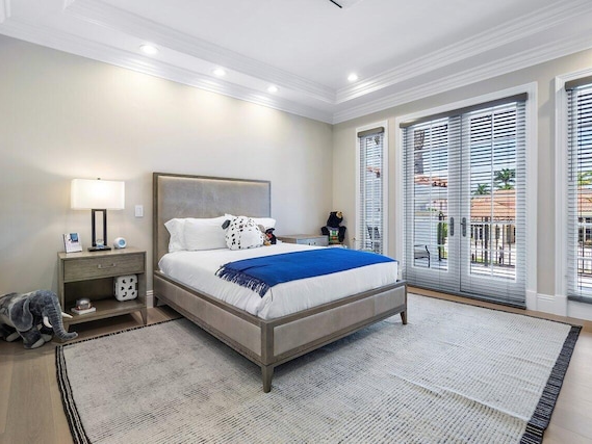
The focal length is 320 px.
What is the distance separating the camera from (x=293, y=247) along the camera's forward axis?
363 cm

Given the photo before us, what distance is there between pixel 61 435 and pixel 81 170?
2486 mm

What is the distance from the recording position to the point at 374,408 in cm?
177

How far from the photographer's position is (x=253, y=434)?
5.12ft

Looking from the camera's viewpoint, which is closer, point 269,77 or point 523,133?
point 523,133

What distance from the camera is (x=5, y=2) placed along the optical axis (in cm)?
256

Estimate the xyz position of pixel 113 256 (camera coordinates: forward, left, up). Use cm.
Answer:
(292, 166, -31)

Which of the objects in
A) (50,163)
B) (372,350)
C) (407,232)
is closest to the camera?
(372,350)

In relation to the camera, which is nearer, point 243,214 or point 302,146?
point 243,214

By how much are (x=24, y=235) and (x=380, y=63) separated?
14.0 feet

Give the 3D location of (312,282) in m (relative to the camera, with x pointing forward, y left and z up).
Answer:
(2.27, -0.12, -0.43)

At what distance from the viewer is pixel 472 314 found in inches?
131

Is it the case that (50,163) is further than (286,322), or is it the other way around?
(50,163)

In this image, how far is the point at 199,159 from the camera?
159 inches

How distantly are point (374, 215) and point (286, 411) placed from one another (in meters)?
3.75

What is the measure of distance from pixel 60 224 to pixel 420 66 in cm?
433

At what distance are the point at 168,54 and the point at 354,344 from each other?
344 cm

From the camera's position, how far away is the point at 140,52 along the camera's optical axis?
3.39 meters

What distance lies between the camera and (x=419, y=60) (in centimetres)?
387

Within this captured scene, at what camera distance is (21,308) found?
8.24 feet

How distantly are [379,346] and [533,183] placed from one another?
251 centimetres

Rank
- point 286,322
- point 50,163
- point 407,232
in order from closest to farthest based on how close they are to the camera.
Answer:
point 286,322 → point 50,163 → point 407,232

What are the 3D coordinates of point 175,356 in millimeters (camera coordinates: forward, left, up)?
(2423, 913, -1015)
